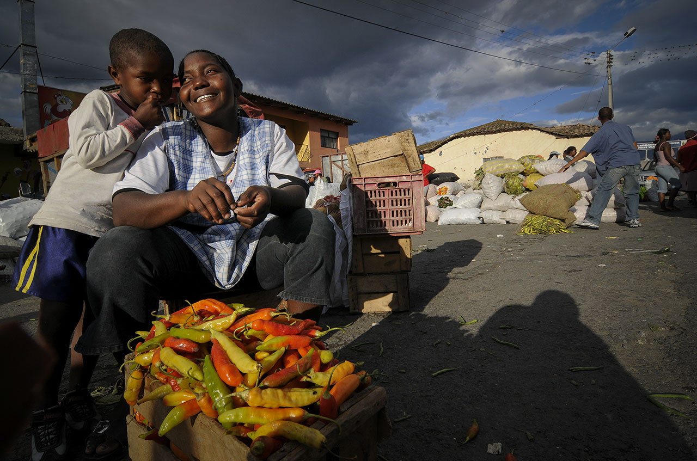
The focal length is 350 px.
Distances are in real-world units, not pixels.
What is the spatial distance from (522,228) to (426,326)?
5638mm

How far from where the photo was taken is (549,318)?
2926 mm

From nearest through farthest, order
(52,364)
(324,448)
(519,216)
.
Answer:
(52,364), (324,448), (519,216)

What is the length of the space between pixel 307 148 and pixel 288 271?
21674 millimetres

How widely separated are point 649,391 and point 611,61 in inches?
1192

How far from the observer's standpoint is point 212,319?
1.44m

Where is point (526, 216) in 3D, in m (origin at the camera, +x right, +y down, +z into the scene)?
(4.24, -0.34, 8.43)

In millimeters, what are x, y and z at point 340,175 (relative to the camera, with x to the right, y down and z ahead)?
(-455, -3169, 20359)

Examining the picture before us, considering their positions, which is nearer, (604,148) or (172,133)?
(172,133)

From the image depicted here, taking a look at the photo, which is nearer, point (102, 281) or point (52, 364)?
point (52, 364)

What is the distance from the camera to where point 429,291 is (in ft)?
13.2

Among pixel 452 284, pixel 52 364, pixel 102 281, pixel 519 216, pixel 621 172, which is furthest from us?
pixel 519 216

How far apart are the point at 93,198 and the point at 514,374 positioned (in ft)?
8.34

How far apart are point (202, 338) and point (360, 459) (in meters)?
0.69

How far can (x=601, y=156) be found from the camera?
7.16 m

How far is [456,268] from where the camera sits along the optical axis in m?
5.04

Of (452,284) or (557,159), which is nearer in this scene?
(452,284)

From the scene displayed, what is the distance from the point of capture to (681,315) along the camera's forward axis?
270 cm

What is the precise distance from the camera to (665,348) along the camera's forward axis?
2266 mm

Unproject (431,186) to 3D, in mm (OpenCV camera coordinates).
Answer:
(2822, -1480, 12008)

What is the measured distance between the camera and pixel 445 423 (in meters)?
1.74

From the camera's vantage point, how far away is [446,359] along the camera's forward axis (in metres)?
2.38

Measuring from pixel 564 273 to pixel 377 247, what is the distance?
7.91 ft
